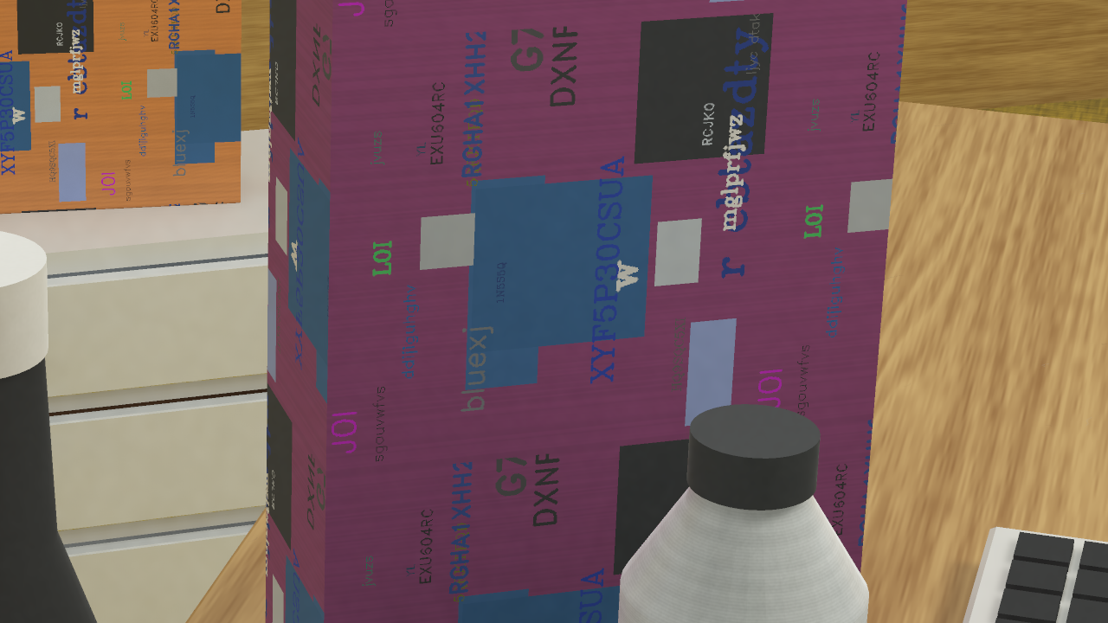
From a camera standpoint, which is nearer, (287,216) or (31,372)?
(31,372)

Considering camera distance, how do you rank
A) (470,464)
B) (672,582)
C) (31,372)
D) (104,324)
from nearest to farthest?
(31,372) < (672,582) < (470,464) < (104,324)

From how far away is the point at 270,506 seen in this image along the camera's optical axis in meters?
0.912

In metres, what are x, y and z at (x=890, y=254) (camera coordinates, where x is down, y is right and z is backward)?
(-0.021, 0.123, -1.253)

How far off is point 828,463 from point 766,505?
0.125 metres

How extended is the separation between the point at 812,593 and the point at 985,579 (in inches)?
8.32

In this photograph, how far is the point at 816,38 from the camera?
848mm

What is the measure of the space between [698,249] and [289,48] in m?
0.114

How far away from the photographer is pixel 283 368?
884 mm

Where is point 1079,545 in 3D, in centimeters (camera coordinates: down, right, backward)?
(6.9, 15.4, -100.2)

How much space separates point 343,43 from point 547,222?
0.239ft

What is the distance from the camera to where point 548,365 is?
859mm

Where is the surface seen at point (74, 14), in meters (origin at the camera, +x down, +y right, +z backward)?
(-0.182, -0.293, -2.090)

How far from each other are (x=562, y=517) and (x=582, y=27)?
0.432 feet

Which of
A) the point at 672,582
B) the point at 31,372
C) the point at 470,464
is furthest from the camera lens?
the point at 470,464

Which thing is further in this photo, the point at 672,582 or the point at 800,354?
the point at 800,354

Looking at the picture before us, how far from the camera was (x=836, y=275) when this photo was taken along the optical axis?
0.876 meters

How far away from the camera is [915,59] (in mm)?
3805

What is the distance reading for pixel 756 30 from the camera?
842 mm

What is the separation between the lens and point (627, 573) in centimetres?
79.8

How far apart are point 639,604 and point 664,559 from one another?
1.2 centimetres

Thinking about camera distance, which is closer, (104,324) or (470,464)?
(470,464)

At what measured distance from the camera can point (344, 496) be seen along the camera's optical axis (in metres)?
0.854
